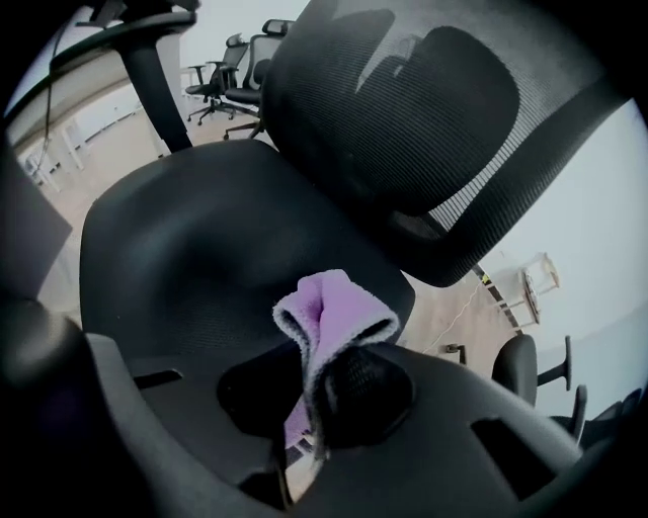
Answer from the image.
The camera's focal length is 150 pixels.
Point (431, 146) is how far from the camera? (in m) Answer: 0.117
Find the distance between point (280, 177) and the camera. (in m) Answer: 0.254
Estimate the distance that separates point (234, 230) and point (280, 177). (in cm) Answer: 13.9
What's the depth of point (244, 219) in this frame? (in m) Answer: 0.188
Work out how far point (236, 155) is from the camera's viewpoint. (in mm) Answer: 236
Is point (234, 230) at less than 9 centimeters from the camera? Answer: no
